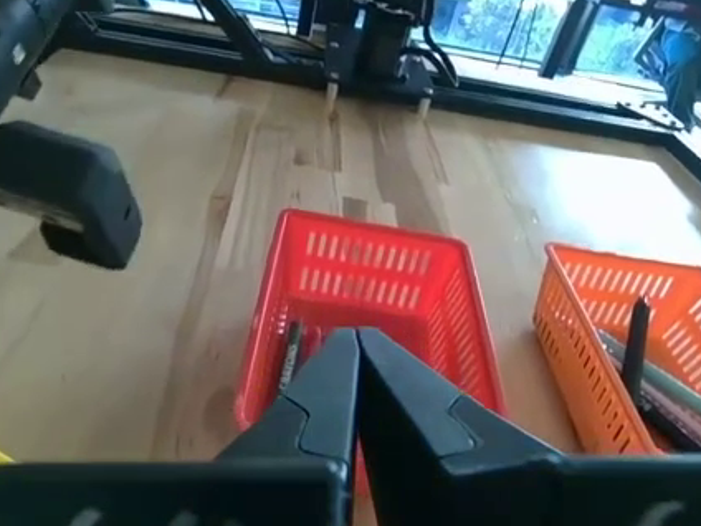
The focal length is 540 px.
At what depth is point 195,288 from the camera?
325 mm

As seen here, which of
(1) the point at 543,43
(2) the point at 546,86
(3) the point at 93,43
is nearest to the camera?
(3) the point at 93,43

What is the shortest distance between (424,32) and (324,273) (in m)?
0.409

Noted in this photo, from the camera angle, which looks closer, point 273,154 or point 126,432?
point 126,432

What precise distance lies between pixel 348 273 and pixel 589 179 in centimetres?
35.1

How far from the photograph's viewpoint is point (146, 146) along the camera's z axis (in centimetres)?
44.2

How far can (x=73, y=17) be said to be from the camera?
1.809 ft

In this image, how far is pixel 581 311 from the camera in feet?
0.979

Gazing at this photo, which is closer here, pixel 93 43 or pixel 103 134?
pixel 103 134

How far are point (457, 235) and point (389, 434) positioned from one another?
0.368 metres

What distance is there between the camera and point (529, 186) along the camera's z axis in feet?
1.727

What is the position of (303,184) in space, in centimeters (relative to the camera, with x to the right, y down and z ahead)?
(-4.0, -6.6, 44.4)

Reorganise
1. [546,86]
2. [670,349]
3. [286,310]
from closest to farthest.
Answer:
[286,310] < [670,349] < [546,86]

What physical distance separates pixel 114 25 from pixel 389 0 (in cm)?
31.7

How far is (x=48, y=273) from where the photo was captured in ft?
1.009

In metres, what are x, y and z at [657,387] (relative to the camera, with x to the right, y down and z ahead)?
(0.176, 0.072, 0.321)

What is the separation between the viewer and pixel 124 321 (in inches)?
11.50

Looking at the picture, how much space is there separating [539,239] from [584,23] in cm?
249.6

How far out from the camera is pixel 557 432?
302mm

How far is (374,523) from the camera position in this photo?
23.8cm

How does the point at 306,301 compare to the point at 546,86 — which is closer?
the point at 306,301

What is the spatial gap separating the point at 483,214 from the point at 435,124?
17.0 cm

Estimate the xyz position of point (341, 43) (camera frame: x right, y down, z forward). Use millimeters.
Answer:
(-11, -248, 603)
